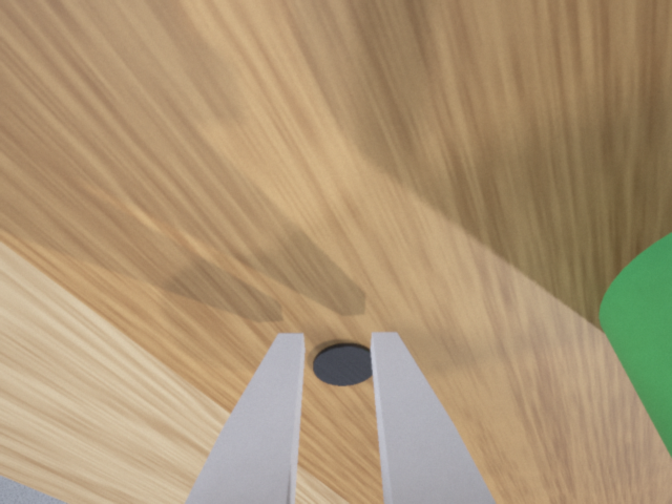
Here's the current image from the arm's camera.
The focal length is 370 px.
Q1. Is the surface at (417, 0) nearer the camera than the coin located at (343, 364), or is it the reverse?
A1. The surface at (417, 0)

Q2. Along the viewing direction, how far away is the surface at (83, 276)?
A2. 102 mm

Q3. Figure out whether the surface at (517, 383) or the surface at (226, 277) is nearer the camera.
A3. The surface at (226, 277)

